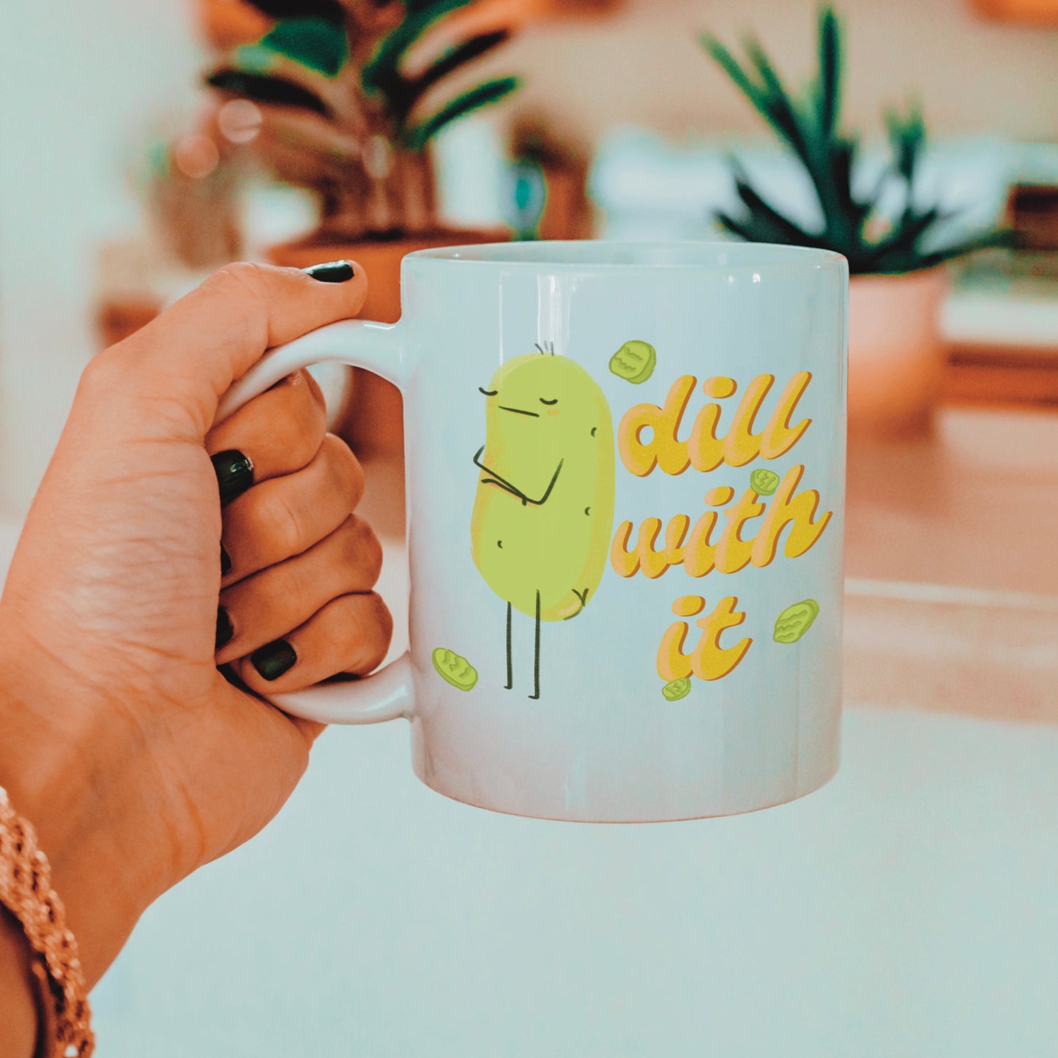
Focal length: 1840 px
**Longest visible extent of the mug handle @ (386, 364)? No need to be exact. Answer in a sentence.**
I make the mug handle @ (386, 364) about 7 cm.

**What is the direct line distance between the mug rim @ (632, 255) and the white ceramic mug @ (611, 526)? No need to be exact. Answer in a sentence.**
I get 8 cm.

**Can you estimate how long the mug rim @ (632, 255) is? No need to be exact. Tell me briefly.**
Roughly 8 cm.

**the white ceramic mug @ (611, 526) how wide
No need to be exact. Tell me briefly.**
About 10 cm, judging by the image.

**Tell me the width of the mug handle @ (386, 364) in the real world. No need to be exact. Answer in a sentence.**
I'd say 3 cm.

